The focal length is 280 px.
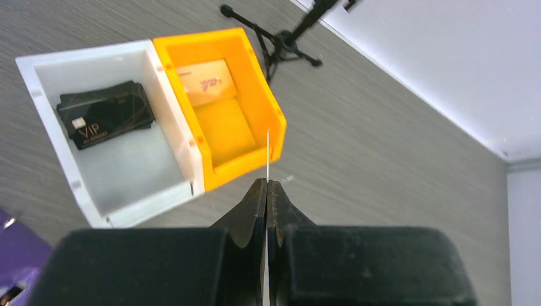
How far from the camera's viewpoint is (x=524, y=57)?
0.509m

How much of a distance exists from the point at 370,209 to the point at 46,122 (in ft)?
1.573

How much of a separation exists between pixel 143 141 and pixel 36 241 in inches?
5.71

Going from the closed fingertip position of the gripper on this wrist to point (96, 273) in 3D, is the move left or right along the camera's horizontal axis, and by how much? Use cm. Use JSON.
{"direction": "left", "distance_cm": 1.7}

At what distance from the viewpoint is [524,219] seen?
2.395 ft

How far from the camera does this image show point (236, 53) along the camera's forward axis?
38.0 cm

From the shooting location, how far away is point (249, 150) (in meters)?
0.412

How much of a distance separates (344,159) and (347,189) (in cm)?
5.4

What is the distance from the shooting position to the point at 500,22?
468mm

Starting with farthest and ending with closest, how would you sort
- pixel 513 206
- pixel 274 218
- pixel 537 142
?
pixel 513 206, pixel 537 142, pixel 274 218

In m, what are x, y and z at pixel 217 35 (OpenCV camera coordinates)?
(-0.066, -0.149, 0.344)

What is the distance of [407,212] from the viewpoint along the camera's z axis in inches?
21.62

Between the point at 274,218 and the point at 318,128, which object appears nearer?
the point at 274,218

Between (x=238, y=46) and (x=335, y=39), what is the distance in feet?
0.900

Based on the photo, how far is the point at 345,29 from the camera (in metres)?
0.570

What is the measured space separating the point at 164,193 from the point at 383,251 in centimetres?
30.5

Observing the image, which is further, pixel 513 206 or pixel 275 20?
pixel 513 206

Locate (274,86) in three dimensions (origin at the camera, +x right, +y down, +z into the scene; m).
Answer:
(0.006, -0.114, 0.465)

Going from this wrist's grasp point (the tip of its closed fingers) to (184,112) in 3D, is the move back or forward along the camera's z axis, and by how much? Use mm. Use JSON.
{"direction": "forward", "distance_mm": 153}

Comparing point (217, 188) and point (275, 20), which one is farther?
point (275, 20)

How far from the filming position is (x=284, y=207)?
4.09 inches

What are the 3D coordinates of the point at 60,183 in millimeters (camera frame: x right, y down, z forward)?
(-230, 33, 299)

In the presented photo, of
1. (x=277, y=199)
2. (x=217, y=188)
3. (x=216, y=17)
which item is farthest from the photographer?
(x=216, y=17)

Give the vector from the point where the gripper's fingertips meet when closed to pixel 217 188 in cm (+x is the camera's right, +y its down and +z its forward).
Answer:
(-6.9, 2.9, 22.9)

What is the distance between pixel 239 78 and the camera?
395mm

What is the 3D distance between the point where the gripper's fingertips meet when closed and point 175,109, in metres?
0.193

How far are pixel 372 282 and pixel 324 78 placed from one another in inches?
20.73
